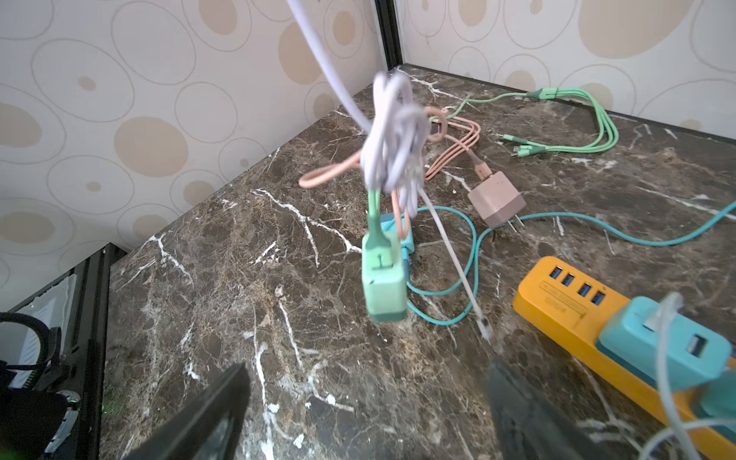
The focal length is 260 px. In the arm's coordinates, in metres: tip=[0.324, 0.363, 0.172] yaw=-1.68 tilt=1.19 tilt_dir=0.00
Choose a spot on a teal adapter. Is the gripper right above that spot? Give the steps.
Teal adapter: pixel (637, 353)
Going straight down, the gripper lands at: (417, 423)
Gap right in the picture ~ 0.141 m
Gap up in the picture ~ 0.022 m
Picture right, in the arm's axes = (cos(yaw), sin(yaw)) = (cos(-1.68), sin(-1.68)) = (-0.109, -0.994)
Picture up, in the arm's axes = (-sin(yaw), cos(yaw)) = (0.994, -0.109)
Move = gap right * picture right + gap up * picture up = 0.141 * (-0.109, -0.994) + 0.022 * (0.994, -0.109) = (0.006, -0.143) m
New position = tip + move = (0.324, 0.363) + (0.006, -0.143) = (0.330, 0.220) m
Distance to move = sqrt(0.006**2 + (-0.143)**2) = 0.143 m
Lined up (within 0.02 m)? 0.143 >= 0.02, so no
